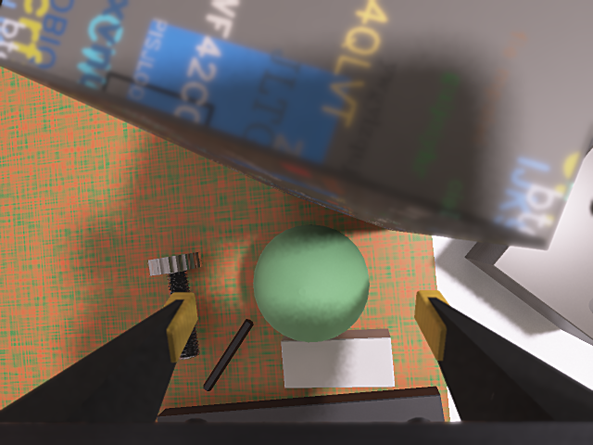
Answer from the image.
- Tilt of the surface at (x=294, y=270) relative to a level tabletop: 22°
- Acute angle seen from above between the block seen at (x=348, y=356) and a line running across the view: 5°
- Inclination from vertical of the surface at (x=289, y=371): 89°
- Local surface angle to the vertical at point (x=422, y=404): 90°
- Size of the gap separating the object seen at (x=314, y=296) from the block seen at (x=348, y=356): 0.6cm
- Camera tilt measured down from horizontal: 80°
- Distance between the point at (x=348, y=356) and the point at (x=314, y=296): 5.6cm
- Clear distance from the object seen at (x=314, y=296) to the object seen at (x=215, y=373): 2.5cm
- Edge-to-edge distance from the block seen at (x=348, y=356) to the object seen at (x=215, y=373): 2.0cm
